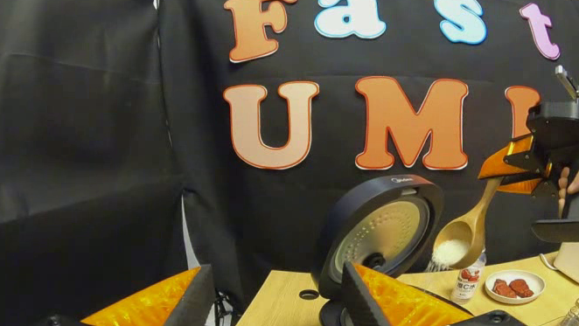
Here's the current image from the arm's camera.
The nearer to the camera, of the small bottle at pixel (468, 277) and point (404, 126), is the small bottle at pixel (468, 277).
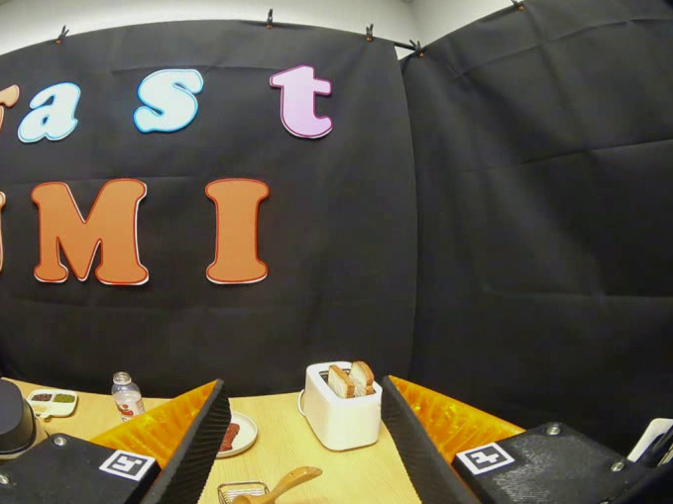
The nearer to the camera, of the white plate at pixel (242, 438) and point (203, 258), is the white plate at pixel (242, 438).
